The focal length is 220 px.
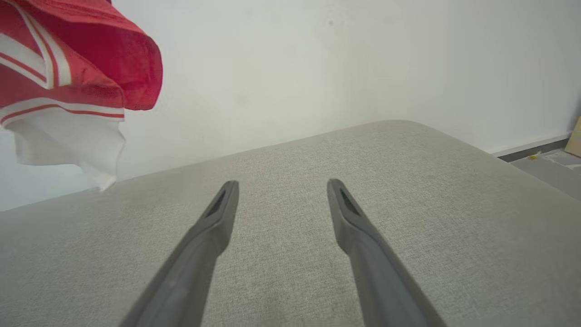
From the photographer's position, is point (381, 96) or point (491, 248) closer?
point (491, 248)

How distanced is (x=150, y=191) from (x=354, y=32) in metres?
0.54

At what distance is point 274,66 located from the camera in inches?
20.59

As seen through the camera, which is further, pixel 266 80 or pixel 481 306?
pixel 266 80

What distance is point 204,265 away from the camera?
73 millimetres

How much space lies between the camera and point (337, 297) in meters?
0.17

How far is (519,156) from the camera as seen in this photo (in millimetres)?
726

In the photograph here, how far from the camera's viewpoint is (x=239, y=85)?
20.90 inches

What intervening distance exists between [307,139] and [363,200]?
0.780 ft

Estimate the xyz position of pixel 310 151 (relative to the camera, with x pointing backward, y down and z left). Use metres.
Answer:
(-0.385, -0.051, -0.032)

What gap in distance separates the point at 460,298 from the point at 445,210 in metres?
0.10

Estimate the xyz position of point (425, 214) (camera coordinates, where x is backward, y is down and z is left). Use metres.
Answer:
(-0.224, 0.034, -0.136)

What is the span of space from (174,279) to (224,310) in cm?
14.3

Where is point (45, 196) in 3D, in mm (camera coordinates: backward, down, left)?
(-583, 45, 680)

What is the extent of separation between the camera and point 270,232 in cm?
23.6

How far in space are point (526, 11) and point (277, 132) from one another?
71.6 centimetres

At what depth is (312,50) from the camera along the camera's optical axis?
518 millimetres

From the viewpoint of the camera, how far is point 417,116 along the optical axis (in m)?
0.62

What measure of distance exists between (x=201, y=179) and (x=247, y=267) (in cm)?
20.5

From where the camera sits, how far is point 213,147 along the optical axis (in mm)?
591

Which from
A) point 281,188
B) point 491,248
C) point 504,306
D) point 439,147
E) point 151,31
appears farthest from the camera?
point 151,31

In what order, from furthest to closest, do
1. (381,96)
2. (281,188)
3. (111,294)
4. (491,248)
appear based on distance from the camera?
(381,96)
(281,188)
(111,294)
(491,248)

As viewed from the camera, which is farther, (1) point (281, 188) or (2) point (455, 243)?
(1) point (281, 188)
